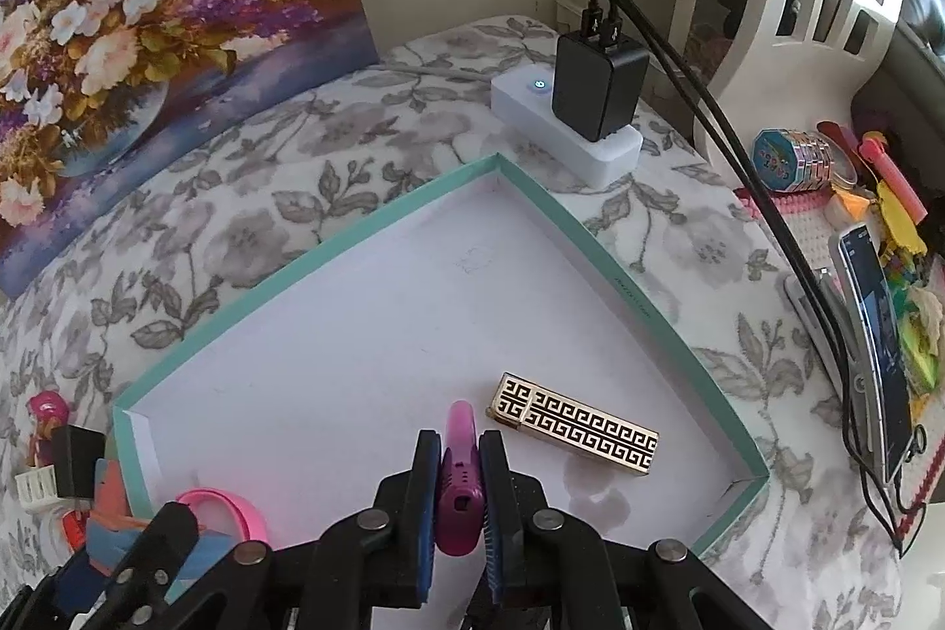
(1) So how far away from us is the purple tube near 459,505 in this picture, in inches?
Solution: That's 3.5 in.
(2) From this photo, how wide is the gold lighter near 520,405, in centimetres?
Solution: Close to 2.0 cm.
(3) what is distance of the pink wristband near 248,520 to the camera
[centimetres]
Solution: Roughly 16.8 cm.
